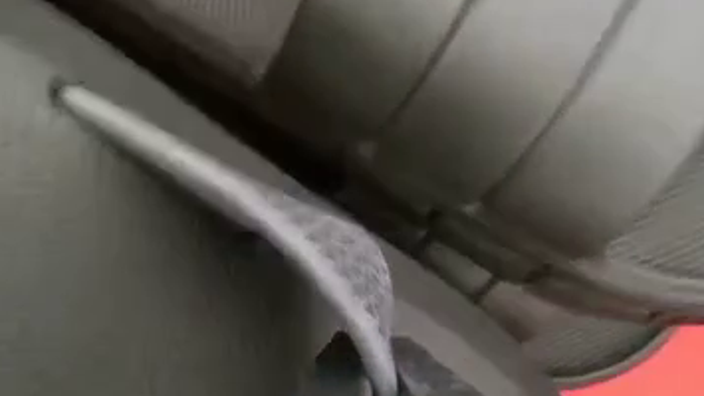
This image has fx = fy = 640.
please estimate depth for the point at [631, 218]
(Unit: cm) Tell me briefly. The point at [631, 218] appears at a camera distance of 11.8 centimeters.
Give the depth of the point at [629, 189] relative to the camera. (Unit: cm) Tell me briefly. The camera sees the point at [629, 189] at a depth of 11.6 centimeters.
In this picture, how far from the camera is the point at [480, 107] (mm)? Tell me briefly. Relative to the camera, the point at [480, 107] sits at a depth of 115 millimeters.
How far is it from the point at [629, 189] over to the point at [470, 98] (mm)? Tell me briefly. A string stretched from the point at [629, 189] to the point at [470, 98] would measure 32 millimeters.
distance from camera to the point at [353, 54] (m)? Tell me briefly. The point at [353, 54] sits 0.118 meters from the camera.
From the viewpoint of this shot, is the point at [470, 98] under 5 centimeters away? no
